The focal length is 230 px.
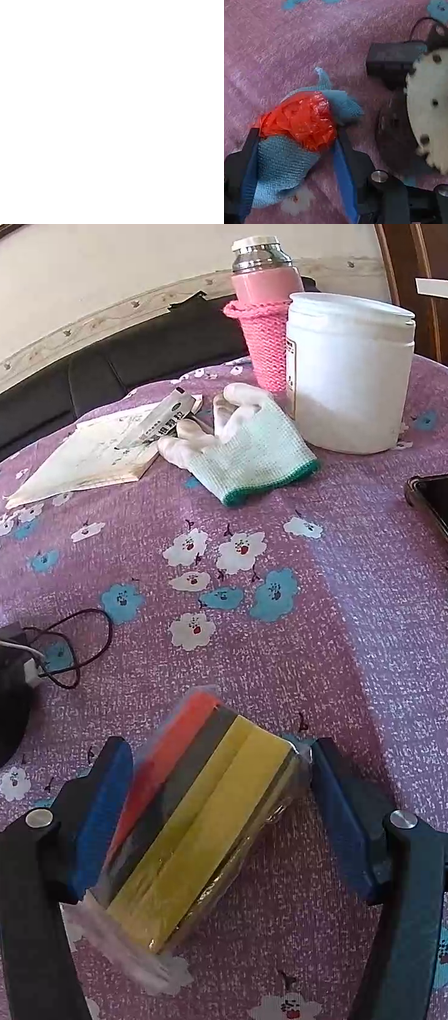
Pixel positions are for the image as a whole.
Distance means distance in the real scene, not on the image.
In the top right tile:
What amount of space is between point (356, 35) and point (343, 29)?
0.41 inches

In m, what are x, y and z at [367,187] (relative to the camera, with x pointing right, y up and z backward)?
(0.012, -0.028, -0.081)

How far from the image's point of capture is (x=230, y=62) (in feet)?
0.47

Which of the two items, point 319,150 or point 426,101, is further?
point 319,150

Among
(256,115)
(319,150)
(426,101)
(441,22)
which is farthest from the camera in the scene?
(441,22)

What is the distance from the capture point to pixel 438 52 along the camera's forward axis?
0.09 meters

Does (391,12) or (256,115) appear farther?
(391,12)

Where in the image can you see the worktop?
(233, 56)

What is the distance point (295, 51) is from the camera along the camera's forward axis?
0.476ft

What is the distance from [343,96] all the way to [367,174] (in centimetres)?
5.0

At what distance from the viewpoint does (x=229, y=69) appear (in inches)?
5.54

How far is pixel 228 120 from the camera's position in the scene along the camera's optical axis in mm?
130

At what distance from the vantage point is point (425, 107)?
3.27 inches

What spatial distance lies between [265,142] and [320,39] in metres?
0.08

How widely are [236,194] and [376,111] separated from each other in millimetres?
92

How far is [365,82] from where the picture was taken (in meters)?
0.14

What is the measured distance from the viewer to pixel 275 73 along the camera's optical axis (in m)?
0.14

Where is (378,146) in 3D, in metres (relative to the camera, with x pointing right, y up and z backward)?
(0.025, -0.020, -0.127)
